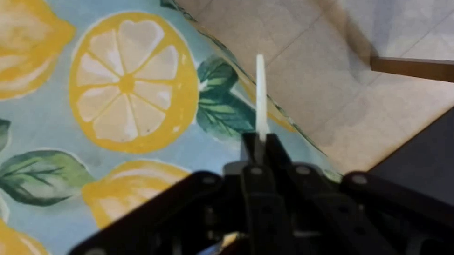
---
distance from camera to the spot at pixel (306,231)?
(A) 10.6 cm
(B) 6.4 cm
(A) 10.6 cm
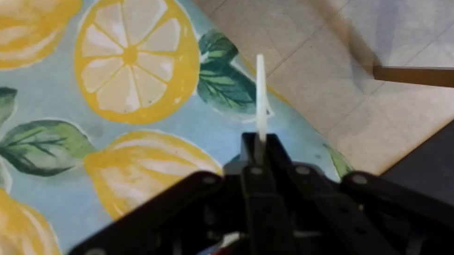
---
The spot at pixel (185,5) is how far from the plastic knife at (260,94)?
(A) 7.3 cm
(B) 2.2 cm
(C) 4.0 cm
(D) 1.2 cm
(A) 7.3 cm
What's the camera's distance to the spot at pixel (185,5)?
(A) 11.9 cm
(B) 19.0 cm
(B) 19.0 cm
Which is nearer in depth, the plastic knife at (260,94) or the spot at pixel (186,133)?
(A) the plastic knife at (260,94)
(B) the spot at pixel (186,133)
(A) the plastic knife at (260,94)
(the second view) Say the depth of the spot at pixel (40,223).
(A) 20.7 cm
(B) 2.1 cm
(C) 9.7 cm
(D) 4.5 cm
(A) 20.7 cm
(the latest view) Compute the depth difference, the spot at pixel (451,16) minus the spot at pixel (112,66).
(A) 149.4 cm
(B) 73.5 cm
(B) 73.5 cm
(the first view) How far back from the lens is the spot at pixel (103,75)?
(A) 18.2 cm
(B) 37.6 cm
(A) 18.2 cm
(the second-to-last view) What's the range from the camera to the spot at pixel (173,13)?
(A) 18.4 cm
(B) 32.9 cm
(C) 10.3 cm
(A) 18.4 cm
